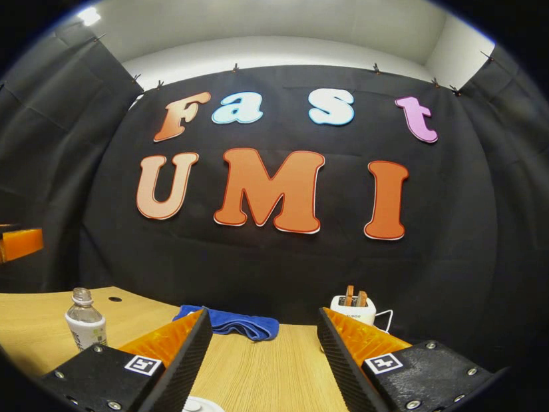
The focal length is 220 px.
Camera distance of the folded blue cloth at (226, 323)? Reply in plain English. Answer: 21.8 in from the camera.
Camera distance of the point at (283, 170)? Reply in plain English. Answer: 29.9 in from the camera.
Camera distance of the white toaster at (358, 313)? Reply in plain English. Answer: 16.8 in from the camera.
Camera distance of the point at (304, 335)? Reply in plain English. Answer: 22.5 in from the camera.
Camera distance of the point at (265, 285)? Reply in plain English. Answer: 27.0 in from the camera.
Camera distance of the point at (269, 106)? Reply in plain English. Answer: 33.3 in from the camera.
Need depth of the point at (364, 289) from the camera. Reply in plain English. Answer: Depth: 24.9 in.
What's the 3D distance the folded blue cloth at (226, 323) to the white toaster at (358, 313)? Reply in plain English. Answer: About 15.5 in, straight-line.
